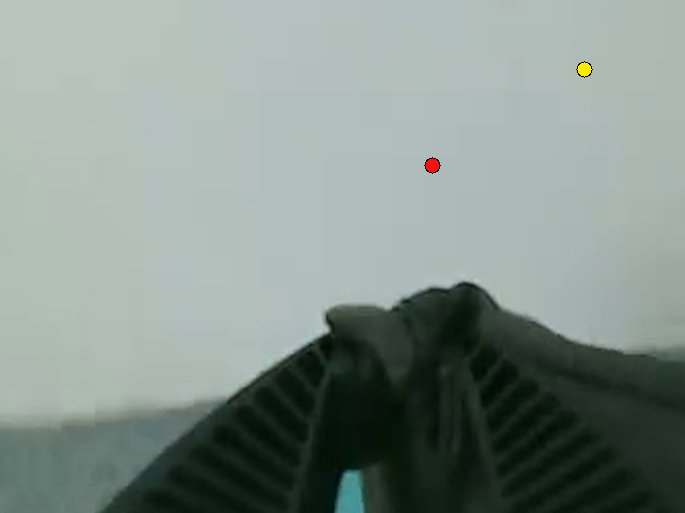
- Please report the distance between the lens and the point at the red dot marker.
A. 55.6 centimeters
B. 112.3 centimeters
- A.
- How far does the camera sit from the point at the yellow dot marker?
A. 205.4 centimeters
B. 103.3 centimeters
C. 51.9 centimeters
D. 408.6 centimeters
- C.
